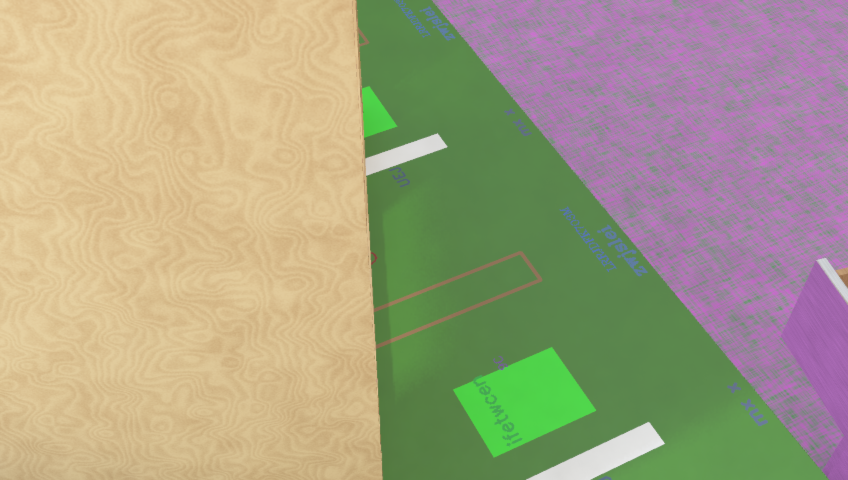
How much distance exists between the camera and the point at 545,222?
92.6cm

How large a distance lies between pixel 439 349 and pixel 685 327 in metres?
0.207

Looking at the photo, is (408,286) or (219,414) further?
(408,286)

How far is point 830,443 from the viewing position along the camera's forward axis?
170.0 cm

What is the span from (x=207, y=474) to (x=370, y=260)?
1.135ft

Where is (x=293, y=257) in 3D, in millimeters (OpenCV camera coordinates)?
(-54, 7, 425)

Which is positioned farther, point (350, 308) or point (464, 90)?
point (464, 90)

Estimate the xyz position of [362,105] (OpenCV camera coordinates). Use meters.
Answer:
(-0.061, -0.134, 1.013)

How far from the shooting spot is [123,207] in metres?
0.395

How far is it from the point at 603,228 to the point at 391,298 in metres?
0.206

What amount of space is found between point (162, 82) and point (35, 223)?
0.092 meters

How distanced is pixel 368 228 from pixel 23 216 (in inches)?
20.47

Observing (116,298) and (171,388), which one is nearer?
(116,298)

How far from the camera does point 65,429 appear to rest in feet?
1.686

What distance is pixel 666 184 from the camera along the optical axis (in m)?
2.087

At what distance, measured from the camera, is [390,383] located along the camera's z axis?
0.814m

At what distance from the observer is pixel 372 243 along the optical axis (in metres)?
0.909

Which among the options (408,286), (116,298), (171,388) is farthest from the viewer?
(408,286)

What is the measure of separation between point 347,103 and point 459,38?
2.481ft

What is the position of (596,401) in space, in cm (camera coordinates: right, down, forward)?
(13.6, 12.7, 80.4)

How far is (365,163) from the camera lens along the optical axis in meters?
0.956

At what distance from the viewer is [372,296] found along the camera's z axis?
0.854 m

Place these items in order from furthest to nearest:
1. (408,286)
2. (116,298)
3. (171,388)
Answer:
(408,286) > (171,388) > (116,298)
